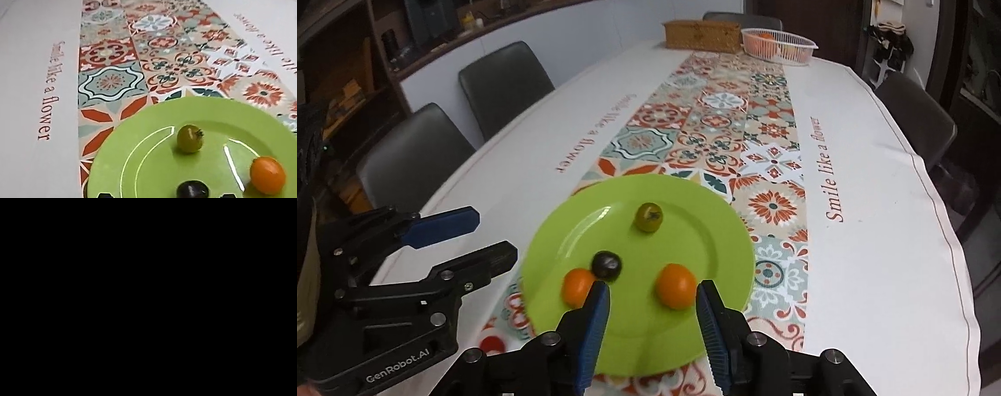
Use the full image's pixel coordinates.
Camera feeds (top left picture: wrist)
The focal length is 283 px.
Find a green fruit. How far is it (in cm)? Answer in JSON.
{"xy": [190, 138], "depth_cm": 28.0}
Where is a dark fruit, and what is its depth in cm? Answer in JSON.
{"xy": [191, 193], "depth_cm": 23.5}
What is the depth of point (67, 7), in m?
0.674
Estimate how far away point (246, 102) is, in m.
0.355
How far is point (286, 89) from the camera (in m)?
0.371
